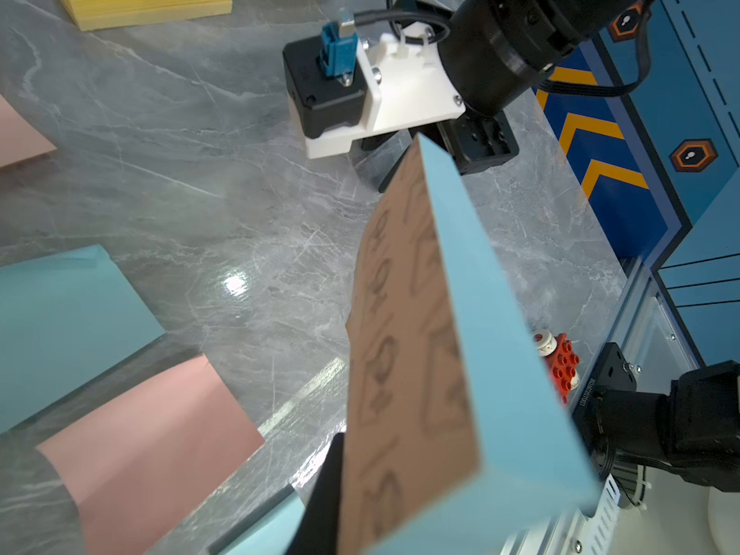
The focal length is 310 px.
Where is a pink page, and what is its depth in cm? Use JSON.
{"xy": [146, 455], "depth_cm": 16.3}
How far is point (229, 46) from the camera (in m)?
0.237
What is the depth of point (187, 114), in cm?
21.1
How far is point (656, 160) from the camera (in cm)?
46.6
